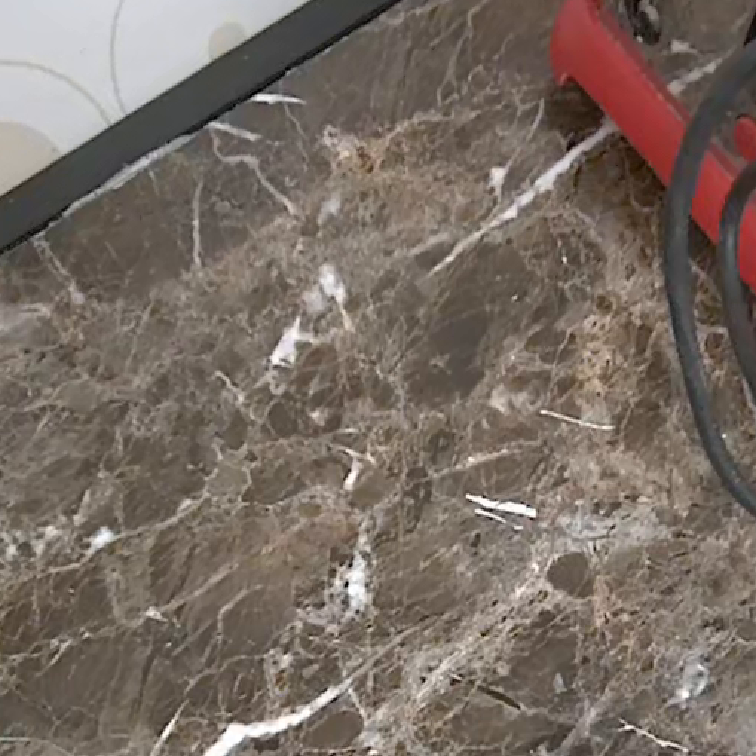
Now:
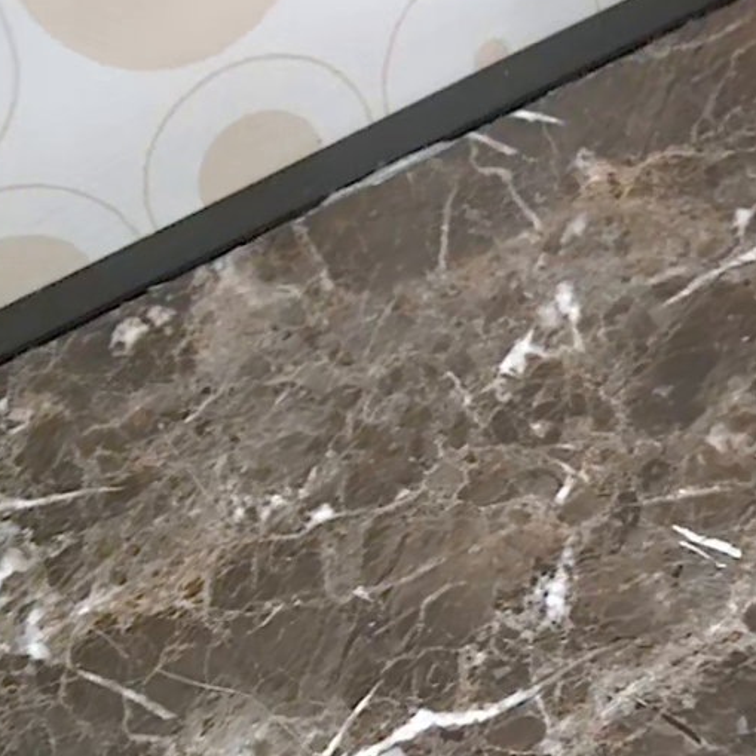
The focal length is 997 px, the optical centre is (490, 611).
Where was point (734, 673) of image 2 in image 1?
[544, 633]
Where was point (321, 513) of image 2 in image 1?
[100, 537]
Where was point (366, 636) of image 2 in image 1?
[163, 658]
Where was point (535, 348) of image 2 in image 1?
[304, 335]
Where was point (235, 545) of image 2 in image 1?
[11, 585]
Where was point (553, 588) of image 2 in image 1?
[352, 577]
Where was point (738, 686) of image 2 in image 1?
[550, 646]
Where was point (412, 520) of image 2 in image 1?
[197, 530]
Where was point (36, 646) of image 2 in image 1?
out of view
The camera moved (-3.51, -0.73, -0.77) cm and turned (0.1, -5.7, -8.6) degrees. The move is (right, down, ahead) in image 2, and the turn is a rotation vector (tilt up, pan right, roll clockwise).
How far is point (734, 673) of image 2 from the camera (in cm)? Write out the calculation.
In image 1: (544, 633)
Lens distortion: small
With the camera's turn undone = (544, 633) rotated by (-0.1, 5.7, 8.6) degrees = (640, 650)
Parallax in x = 640 − 734 = -94 px
Pixels from centre = 640 − 490 = 150 px
Depth = (focal length × move right − pixels from centre × move ahead) ÷ parallax = (997 × (-3.51) − 150 × (-0.77)) ÷ (-94) = (-3499.47 − (-115.5)) ÷ (-94) = -3383.97 ÷ (-94) = 36.0 cm
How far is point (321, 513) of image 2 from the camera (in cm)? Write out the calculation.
In image 1: (100, 537)
Lens distortion: small
With the camera's turn undone = (100, 537) rotated by (-0.1, 5.7, 8.6) degrees = (225, 493)
Parallax in x = 225 − 321 = -96 px
Pixels from centre = 225 − 490 = -265 px
Depth = (focal length × move right − pixels from centre × move ahead) ÷ parallax = (997 × (-3.51) − (-265) × (-0.77)) ÷ (-96) = (-3499.47 − 204.05) ÷ (-96) = -3703.52 ÷ (-96) = 38.6 cm
